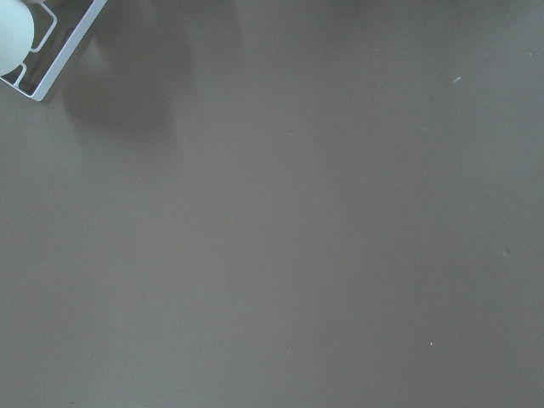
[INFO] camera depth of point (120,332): 0.39 m
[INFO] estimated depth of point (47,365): 0.40 m
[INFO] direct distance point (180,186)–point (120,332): 0.16 m
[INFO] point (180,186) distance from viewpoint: 0.40 m
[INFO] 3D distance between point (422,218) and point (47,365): 0.40 m
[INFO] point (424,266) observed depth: 0.37 m
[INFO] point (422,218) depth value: 0.37 m
